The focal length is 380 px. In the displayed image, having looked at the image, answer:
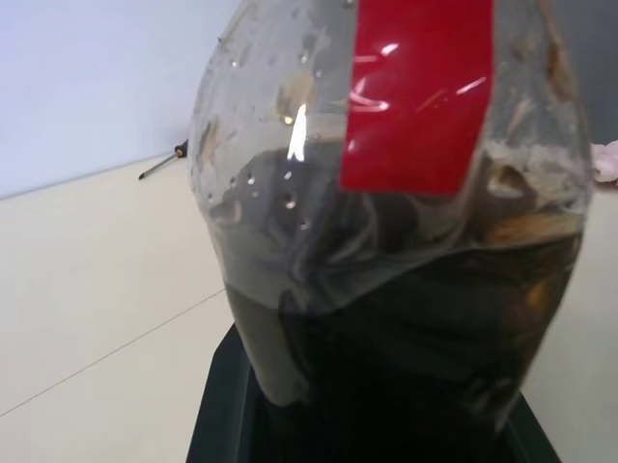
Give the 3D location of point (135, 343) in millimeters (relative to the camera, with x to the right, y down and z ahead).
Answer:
(-103, 66, 225)

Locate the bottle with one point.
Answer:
[406,240]

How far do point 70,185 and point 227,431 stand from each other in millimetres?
553

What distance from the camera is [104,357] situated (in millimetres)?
217

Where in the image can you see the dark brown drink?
(415, 367)

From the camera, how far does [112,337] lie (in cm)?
23.2

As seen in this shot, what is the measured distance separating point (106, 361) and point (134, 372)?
0.02 metres

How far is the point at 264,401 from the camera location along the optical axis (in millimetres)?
63

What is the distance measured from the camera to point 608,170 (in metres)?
0.35

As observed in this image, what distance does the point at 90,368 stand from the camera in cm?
21.0

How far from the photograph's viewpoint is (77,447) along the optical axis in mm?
167

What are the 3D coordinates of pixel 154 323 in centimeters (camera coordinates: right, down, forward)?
(-9.7, 5.7, 23.9)

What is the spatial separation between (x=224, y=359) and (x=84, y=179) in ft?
1.80

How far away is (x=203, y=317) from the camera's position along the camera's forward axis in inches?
9.48

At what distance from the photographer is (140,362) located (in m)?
0.21
